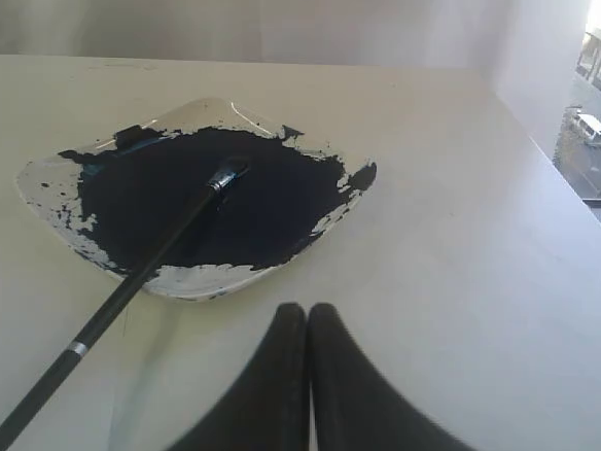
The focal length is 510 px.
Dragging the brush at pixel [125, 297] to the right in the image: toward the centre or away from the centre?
toward the centre
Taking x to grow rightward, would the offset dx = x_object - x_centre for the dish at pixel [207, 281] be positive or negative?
negative
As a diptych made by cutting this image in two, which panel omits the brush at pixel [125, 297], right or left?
right
